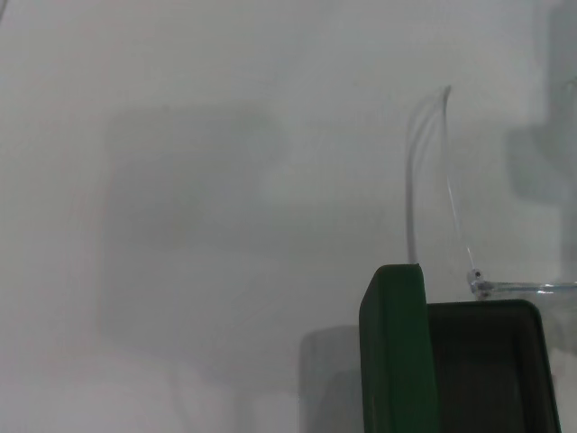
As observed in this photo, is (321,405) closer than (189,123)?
Yes

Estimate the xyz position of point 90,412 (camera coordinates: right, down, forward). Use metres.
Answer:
(-0.097, 0.098, 0.279)

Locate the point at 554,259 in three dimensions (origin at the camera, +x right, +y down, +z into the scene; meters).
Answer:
(0.145, 0.022, 0.295)

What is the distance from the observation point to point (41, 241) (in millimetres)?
316

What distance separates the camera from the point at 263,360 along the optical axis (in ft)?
0.93

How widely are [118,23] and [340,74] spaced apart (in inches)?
6.08

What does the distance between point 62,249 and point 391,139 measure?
0.20m

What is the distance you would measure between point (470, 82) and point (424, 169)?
0.07m

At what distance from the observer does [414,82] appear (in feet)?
1.12

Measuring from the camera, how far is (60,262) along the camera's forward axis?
31.1 centimetres

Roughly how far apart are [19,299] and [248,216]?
0.437 ft

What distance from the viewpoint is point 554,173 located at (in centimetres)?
31.4

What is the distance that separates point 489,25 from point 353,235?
16.9cm

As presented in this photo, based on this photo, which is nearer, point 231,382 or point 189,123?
point 231,382

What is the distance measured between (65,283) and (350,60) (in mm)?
218

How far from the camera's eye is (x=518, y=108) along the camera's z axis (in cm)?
33.1

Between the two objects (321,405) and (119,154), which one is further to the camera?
(119,154)

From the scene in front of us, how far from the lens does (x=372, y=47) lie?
35.4 centimetres

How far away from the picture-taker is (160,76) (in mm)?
355

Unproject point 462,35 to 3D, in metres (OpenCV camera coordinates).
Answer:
(0.115, -0.117, 0.353)

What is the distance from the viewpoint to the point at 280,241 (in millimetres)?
308
